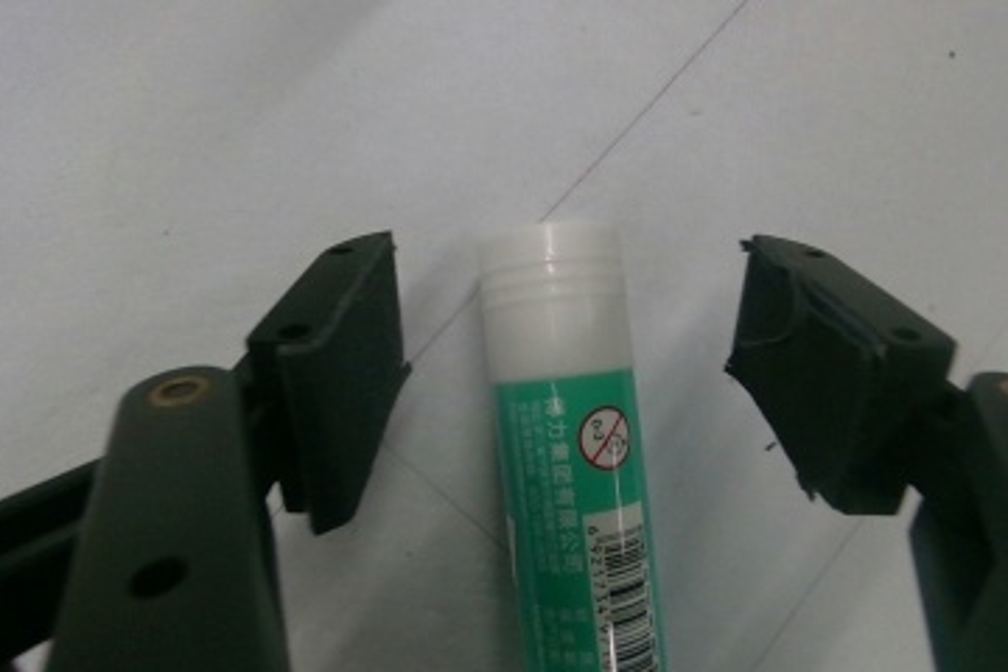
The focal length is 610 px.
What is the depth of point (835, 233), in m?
0.13
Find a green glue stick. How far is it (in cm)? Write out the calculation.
Position in the image: (553, 270)
Opposite edges: (499, 460), (641, 442)
Size in pixels = sqrt((641 - 499)^2 + (460 - 442)^2) = 143 px
Real size: about 2.4 cm
Distance from the camera = focal length * real size / size in pixels = 610 * 2.4 / 143 = 10.2 cm
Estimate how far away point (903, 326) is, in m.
0.08
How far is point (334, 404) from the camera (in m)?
0.08
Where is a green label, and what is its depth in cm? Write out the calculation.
Position in the image: (572, 466)
Opposite edges: (512, 534), (645, 520)
Size in pixels = sqrt((645 - 512)^2 + (534 - 520)^2) = 134 px
Real size: about 2.2 cm
Distance from the camera = focal length * real size / size in pixels = 610 * 2.2 / 134 = 10.0 cm
